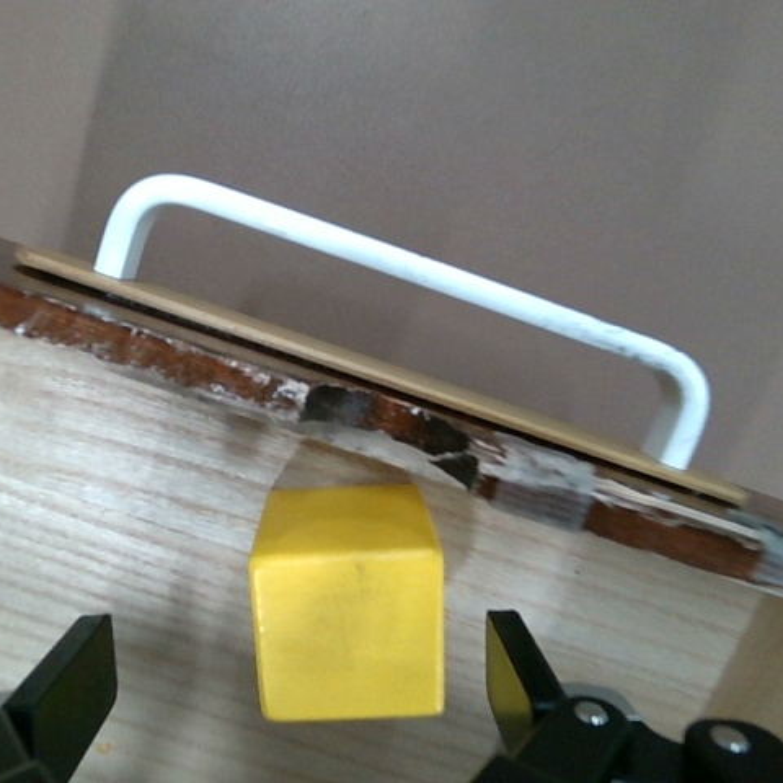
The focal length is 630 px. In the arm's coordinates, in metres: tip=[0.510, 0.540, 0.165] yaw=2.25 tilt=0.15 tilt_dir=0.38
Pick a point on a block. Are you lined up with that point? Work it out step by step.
Block: at (348, 602)
Where the gripper would land: (301, 623)
Error right in the picture ≈ 0.012 m
Error up in the picture ≈ 0.011 m
Picture right, in the arm's axes = (cos(yaw), sin(yaw)) = (cos(2.25), sin(2.25)) = (-0.628, 0.778)
Picture up, in the arm's axes = (-sin(yaw), cos(yaw)) = (-0.778, -0.628)
Move = error right × picture right + error up × picture up = 0.012 × (-0.628, 0.778) + 0.011 × (-0.778, -0.628) = (-0.016, 0.002) m
New position = tip + move = (0.510, 0.540) + (-0.016, 0.002) = (0.494, 0.542) m
Length of the move = √((-0.016)² + 0.002²) = 0.016 m
Lined up (within 0.02 m)? 0.016 < 0.02, so yes
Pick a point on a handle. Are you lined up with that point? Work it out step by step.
Handle: at (421, 278)
Where the gripper would land: (301, 623)
Error right in the picture ≈ 0.031 m
Error up in the picture ≈ 0.087 m
Picture right, in the arm's axes = (cos(yaw), sin(yaw)) = (cos(2.25), sin(2.25)) = (-0.628, 0.778)
Picture up, in the arm's axes = (-sin(yaw), cos(yaw)) = (-0.778, -0.628)
Move = error right × picture right + error up × picture up = 0.031 × (-0.628, 0.778) + 0.087 × (-0.778, -0.628) = (-0.087, -0.031) m
New position = tip + move = (0.510, 0.540) + (-0.087, -0.031) = (0.423, 0.509) m
Length of the move = √((-0.087)² + (-0.031)²) = 0.092 m
Lined up (within 0.02 m)? 0.092 ≥ 0.02, so no
